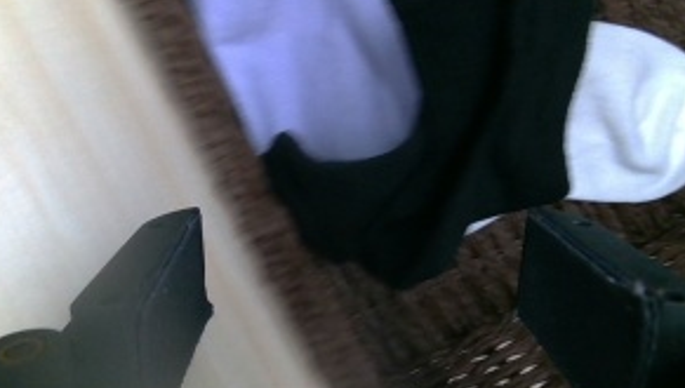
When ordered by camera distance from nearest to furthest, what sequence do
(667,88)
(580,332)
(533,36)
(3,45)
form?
(580,332) < (533,36) < (3,45) < (667,88)

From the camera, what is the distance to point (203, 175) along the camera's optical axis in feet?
0.791

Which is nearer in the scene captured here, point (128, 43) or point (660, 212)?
point (128, 43)

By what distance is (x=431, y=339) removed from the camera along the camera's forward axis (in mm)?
260

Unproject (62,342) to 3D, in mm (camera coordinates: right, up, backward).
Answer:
(-37, -20, -65)

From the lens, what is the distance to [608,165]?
0.251 meters

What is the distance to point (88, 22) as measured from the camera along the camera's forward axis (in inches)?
8.90

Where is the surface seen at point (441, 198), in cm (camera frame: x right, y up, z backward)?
(3.8, -0.2, -20.0)

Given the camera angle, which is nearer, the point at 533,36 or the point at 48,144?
the point at 533,36

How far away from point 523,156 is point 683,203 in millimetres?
118

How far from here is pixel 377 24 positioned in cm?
19.5

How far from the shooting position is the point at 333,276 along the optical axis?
250mm

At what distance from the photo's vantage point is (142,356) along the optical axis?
0.068 metres

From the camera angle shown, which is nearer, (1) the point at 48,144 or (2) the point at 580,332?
(2) the point at 580,332

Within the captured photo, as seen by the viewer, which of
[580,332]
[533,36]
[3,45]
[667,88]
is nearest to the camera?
[580,332]

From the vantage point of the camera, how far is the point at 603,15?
24.9cm

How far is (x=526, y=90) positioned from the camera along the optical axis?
0.640ft

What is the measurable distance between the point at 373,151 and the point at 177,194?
0.100m

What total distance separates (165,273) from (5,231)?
0.211 metres

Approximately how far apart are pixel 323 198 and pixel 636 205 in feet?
0.536

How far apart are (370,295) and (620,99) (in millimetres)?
149

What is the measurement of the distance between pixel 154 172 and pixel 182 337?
0.170 metres

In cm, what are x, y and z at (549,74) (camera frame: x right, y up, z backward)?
(7.8, 4.5, -19.9)
